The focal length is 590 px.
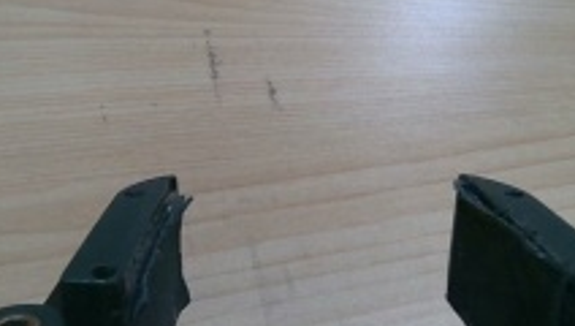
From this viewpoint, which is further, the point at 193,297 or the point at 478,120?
the point at 478,120

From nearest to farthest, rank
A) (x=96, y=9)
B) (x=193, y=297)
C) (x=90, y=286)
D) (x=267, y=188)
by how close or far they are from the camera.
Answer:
(x=90, y=286), (x=193, y=297), (x=267, y=188), (x=96, y=9)

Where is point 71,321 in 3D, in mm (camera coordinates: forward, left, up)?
(69, 26, -19)

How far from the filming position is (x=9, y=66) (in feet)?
0.72

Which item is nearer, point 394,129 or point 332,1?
point 394,129

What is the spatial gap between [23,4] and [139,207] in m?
0.19

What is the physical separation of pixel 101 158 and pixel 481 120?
5.65 inches

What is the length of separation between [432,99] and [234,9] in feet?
0.30

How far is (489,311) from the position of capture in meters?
0.09

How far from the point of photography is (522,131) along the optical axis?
0.23m

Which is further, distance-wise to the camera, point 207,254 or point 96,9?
point 96,9

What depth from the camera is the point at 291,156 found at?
0.688 feet

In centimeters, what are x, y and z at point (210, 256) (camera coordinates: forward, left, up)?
(18.0, 2.4, -2.9)

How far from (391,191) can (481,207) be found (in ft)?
0.37

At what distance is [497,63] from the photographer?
257mm

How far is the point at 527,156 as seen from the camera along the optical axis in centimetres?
22.5

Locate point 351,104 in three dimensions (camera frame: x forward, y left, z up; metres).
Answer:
(0.230, -0.024, 0.022)

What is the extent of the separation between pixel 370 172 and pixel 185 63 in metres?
0.08

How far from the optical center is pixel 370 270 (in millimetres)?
185

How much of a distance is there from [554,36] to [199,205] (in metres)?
0.18

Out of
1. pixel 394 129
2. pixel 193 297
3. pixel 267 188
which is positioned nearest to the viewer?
pixel 193 297

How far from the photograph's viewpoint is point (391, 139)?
0.22 m

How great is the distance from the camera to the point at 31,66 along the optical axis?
22.0 cm
